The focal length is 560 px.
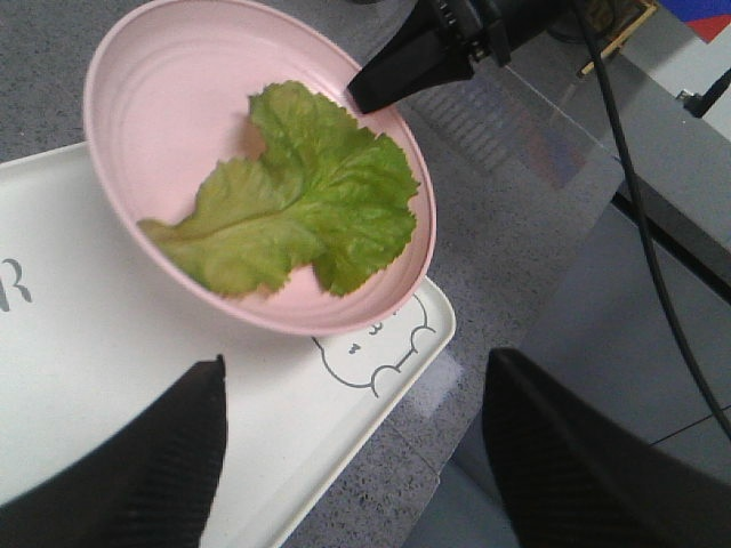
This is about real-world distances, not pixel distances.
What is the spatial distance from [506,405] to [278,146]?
0.244 meters

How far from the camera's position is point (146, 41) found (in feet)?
0.980

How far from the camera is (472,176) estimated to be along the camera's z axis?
60.6 centimetres

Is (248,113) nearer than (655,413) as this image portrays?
Yes

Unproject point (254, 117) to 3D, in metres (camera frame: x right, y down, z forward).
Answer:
(-0.055, -0.077, 0.324)

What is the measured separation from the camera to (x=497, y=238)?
21.78 inches

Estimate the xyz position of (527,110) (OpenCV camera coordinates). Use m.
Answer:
(0.248, -0.198, 0.799)

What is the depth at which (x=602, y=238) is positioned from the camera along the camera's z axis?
3.014 ft

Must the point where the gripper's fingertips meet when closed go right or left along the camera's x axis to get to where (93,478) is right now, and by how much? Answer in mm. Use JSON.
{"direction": "left", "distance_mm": 34}

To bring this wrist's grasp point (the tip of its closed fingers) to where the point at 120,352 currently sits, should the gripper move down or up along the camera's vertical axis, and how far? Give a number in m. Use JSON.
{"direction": "down", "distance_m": 0.024}

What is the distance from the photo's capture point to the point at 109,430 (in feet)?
0.908

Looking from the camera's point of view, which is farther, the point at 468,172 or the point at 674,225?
the point at 674,225

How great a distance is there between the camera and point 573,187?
0.704 metres

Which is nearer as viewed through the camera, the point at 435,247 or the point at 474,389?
the point at 474,389

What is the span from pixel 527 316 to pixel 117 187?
0.360m

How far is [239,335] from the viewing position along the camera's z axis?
34.1 centimetres

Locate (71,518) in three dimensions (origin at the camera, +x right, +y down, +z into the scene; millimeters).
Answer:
(-32, 31, 65)

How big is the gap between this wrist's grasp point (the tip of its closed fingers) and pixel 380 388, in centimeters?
25.3

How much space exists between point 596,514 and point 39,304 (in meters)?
0.301

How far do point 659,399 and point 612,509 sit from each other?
1.066 m

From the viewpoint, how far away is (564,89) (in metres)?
0.920

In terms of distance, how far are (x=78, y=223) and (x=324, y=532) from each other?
0.226 meters

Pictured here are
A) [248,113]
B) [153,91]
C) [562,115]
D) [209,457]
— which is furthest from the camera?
[562,115]

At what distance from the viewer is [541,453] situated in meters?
0.090

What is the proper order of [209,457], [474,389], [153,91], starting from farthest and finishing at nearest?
[474,389]
[153,91]
[209,457]

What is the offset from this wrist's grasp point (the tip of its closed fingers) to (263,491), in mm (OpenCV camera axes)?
(-45, 94, 171)

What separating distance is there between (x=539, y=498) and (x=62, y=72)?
17.72 inches
